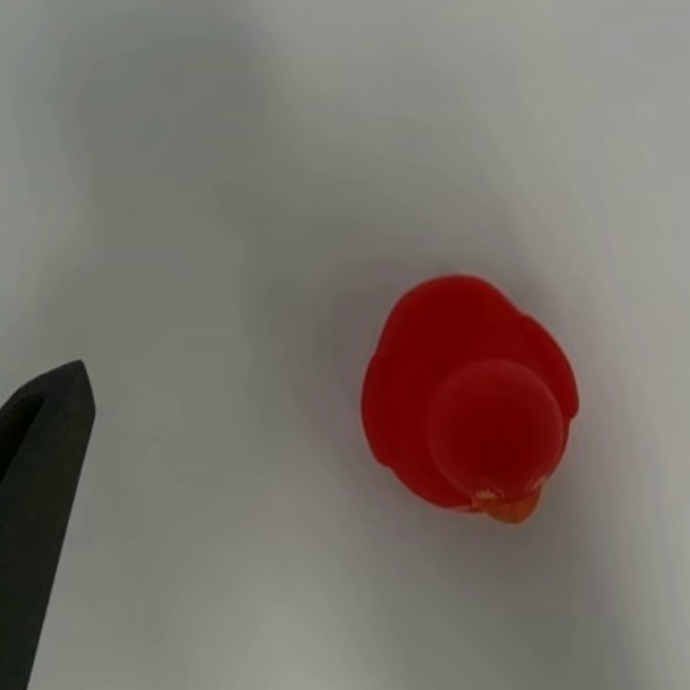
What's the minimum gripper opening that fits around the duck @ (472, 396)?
~0.045m.
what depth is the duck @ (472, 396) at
~0.169m.
